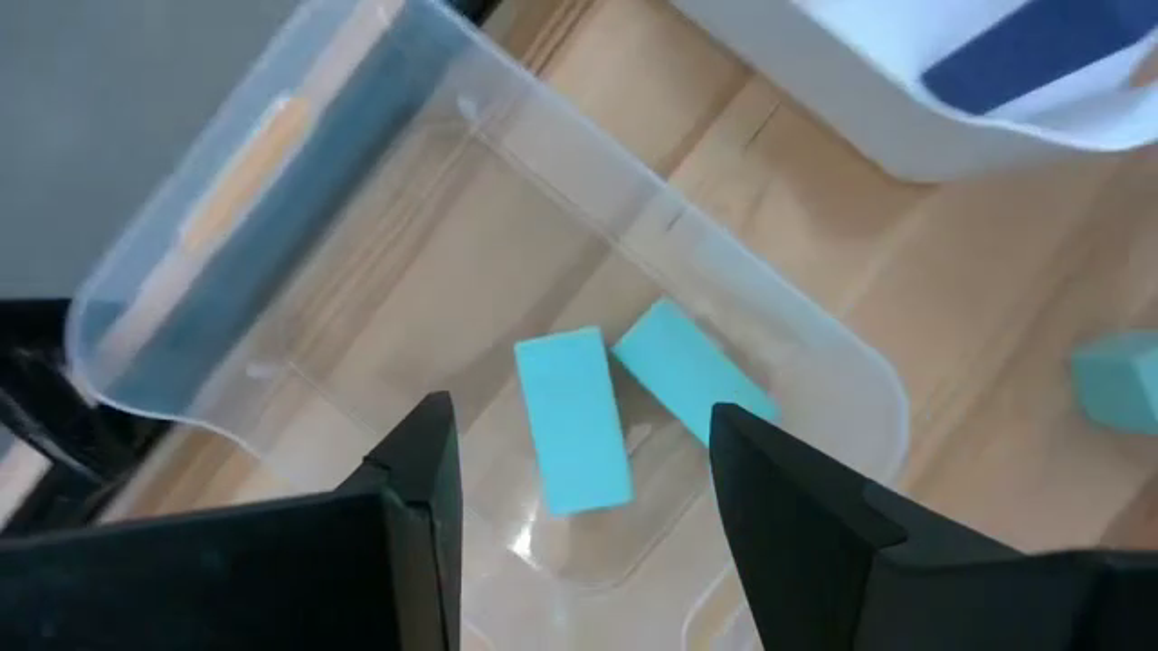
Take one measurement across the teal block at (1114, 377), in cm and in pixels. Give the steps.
True span: about 3.5 cm
Edges: (1114, 335), (1114, 427)
Apparent span = 427 - 335 = 92 px
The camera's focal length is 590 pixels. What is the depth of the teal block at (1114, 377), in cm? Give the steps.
Distance from the camera = focal length * true span / apparent span = 590 * 3.5 / 92 = 22.4 cm
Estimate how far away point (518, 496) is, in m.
0.23
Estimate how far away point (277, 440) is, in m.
0.23
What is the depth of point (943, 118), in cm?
17.2
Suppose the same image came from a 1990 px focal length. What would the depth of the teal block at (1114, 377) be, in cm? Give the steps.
Distance from the camera = focal length * true span / apparent span = 1990 * 3.5 / 92 = 75.7 cm
